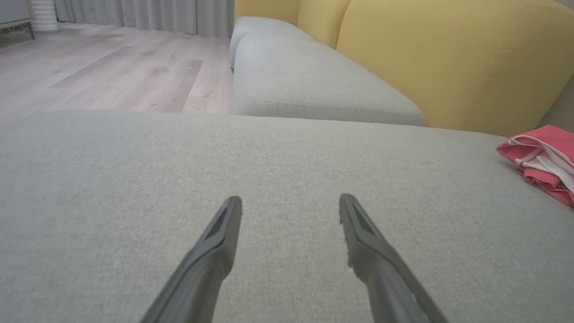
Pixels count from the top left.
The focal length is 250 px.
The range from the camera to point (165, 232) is 20 cm.
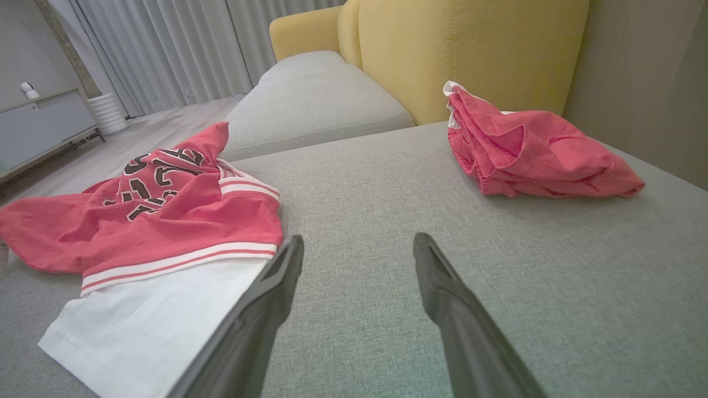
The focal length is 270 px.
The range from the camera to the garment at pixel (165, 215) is 25 cm.
